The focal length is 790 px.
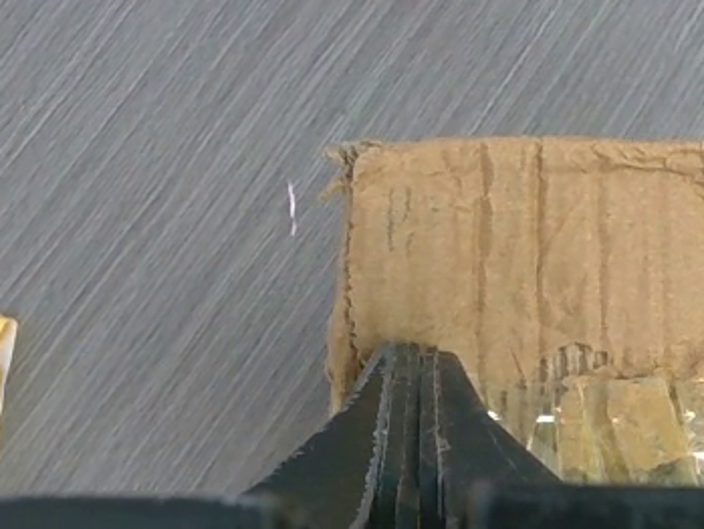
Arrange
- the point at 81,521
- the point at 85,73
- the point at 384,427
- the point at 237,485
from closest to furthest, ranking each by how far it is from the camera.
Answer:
the point at 81,521, the point at 384,427, the point at 237,485, the point at 85,73

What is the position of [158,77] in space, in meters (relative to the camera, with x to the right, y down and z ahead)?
(-0.083, -0.081, 0.354)

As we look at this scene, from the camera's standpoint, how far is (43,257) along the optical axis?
0.347 m

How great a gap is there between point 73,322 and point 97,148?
0.245 ft

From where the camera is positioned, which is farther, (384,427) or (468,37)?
(468,37)

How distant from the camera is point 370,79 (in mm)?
341

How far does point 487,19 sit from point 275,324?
0.519 feet

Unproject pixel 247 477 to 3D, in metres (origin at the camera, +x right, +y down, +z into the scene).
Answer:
(-0.041, 0.085, 0.321)

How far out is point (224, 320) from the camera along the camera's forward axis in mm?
332

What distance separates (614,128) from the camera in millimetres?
323

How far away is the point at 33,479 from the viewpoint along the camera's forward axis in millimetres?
332

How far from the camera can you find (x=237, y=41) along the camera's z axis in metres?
0.352

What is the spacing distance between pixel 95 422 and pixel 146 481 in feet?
0.105

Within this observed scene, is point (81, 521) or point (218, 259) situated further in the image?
point (218, 259)

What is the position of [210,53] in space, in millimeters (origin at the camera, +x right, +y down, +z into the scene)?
(-61, -92, 353)

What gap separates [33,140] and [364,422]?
0.975ft

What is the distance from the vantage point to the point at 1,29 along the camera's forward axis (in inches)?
14.47

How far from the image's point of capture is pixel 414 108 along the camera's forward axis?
0.337 metres

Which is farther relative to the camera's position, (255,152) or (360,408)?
(255,152)

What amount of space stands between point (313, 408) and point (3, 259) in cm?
14.7

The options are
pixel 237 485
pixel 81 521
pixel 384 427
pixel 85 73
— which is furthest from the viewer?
pixel 85 73

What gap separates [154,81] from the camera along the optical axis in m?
0.354

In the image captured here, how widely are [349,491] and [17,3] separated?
13.86 inches
